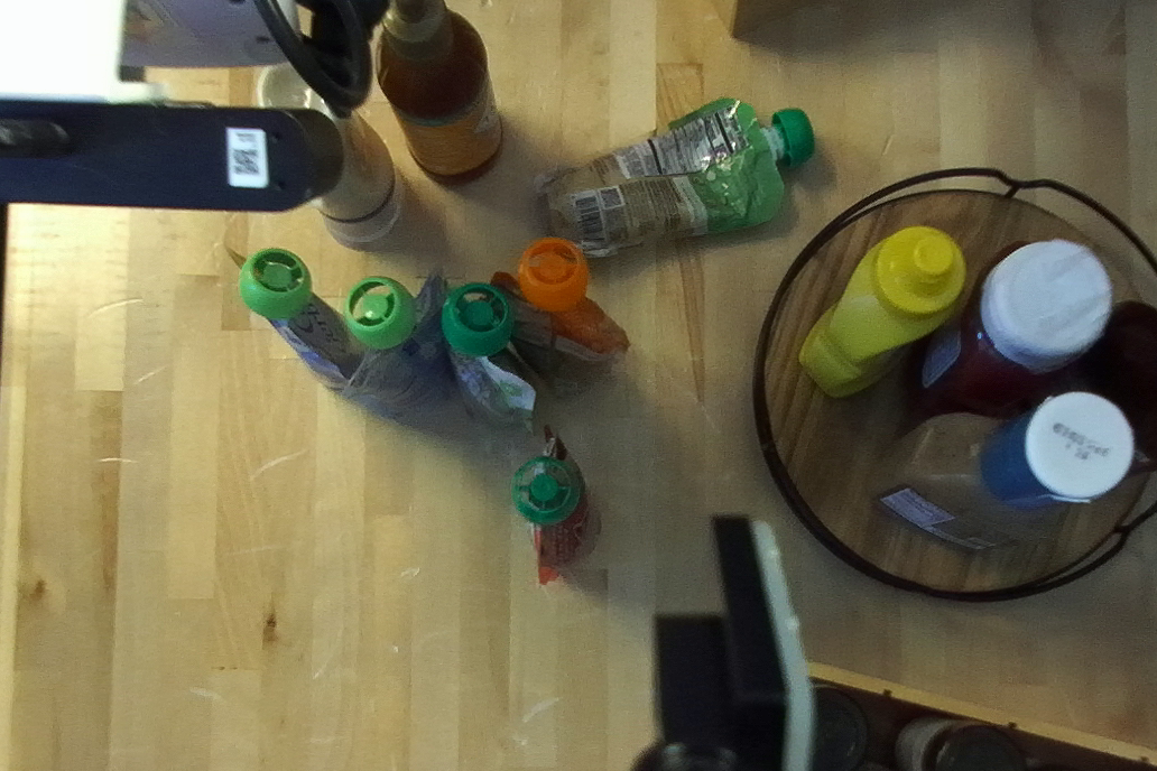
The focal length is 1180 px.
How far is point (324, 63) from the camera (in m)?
0.452
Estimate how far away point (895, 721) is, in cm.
65.2
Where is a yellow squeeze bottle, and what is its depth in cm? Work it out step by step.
Pixel: (896, 302)
Opposite edges: (853, 275), (911, 342)
Size in the image = sqrt((911 - 853)^2 + (342 - 275)^2) = 89 px
Actual size ≈ 4.1 cm
Distance from the camera = focal length * actual size / size in the image = 1180 * 4.1 / 89 = 54.4 cm
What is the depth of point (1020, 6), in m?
0.709
